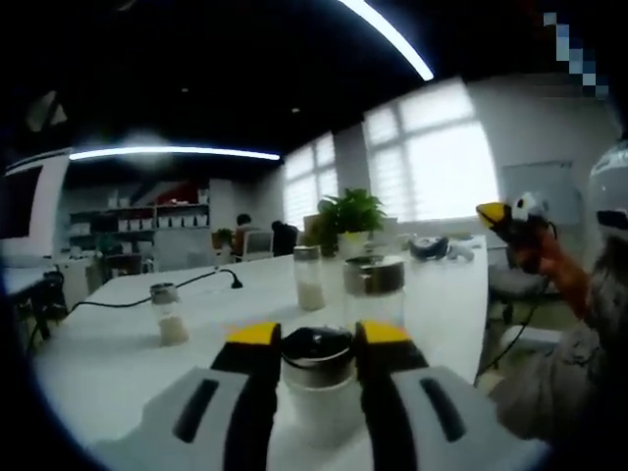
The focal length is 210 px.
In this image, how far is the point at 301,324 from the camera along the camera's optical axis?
31.9 centimetres

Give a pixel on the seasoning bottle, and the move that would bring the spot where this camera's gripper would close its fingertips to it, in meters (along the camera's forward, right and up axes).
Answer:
[317,378], offset (-0.035, 0.001, -0.027)

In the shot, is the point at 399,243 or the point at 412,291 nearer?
the point at 412,291

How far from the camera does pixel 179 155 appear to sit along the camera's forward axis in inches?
145.62

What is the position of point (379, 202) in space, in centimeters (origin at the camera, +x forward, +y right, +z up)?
(106.1, 32.0, 16.1)

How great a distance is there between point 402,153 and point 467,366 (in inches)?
107.48

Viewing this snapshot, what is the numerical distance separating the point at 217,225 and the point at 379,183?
3937 millimetres

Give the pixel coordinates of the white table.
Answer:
[118,343]

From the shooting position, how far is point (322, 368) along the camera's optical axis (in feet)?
0.294

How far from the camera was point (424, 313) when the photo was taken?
29.6 centimetres

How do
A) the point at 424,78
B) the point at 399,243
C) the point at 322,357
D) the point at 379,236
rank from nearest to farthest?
the point at 322,357
the point at 399,243
the point at 379,236
the point at 424,78

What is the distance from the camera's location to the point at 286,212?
452.3 cm

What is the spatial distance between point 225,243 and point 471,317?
127.40 inches

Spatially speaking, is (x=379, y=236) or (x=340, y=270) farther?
(x=379, y=236)

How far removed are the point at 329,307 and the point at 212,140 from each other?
4.275 m

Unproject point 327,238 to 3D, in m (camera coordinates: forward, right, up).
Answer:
(1.128, 0.043, -0.034)

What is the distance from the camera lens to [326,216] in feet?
3.659

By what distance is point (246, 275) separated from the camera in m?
0.776

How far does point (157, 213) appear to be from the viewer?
3738 mm
